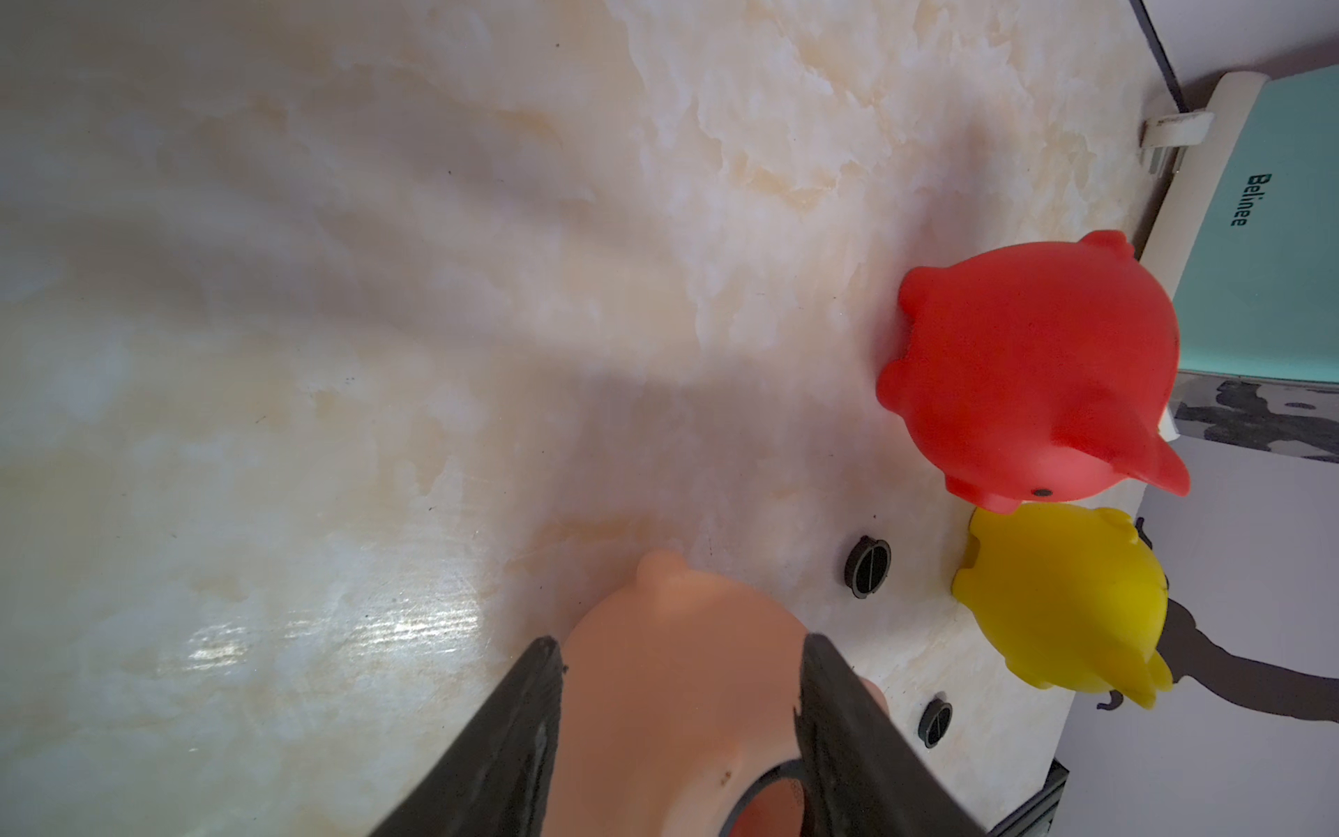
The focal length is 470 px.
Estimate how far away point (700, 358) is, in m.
0.191
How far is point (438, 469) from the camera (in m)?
0.147
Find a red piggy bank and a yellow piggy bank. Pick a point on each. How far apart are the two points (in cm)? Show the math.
Red piggy bank: pixel (1029, 385), depth ≈ 19.0 cm
Yellow piggy bank: pixel (1062, 582), depth ≈ 29.6 cm
Offset across the image ≈ 15.2 cm
Depth offset = 29.6 − 19.0 = 10.6 cm
Distance = √(offset across the image² + depth offset²) = √(15.2² + 10.6²) = 18.5 cm
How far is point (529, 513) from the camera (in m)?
0.166
